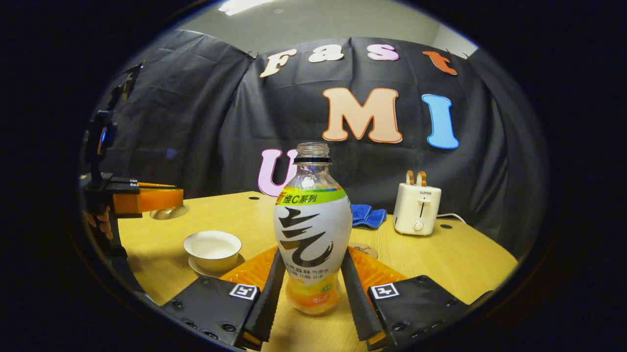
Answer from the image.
What's the z-distance of pixel <414, 92> from the camera?
A. 54.4 cm
B. 207.5 cm
C. 27.9 cm
D. 106.3 cm
Answer: A. 54.4 cm
For this image, determine the depth of pixel <233, 105>.
A. 54.2 cm
B. 91.0 cm
Answer: B. 91.0 cm
Camera-to-pixel <263, 74> range?
A. 50.9 cm
B. 89.0 cm
Answer: B. 89.0 cm
Of pixel <309, 185> and pixel <395, 165>, which sits deeper in the scene?
A. pixel <395, 165>
B. pixel <309, 185>
Answer: A. pixel <395, 165>
From where this photo was taken, how far away is pixel <404, 268>?
A. 3.7 cm
B. 12.4 cm
C. 22.7 cm
D. 6.7 cm
Answer: C. 22.7 cm
Checking: how far is pixel <318, 203> from my camera right now?
A. 3.3 cm
B. 9.4 cm
C. 4.7 cm
D. 6.6 cm
Answer: B. 9.4 cm
Estimate the distance that separates pixel <395, 165> and pixel <414, 92>.
A. 16.1 cm
B. 26.9 cm
C. 45.2 cm
D. 9.6 cm
Answer: C. 45.2 cm
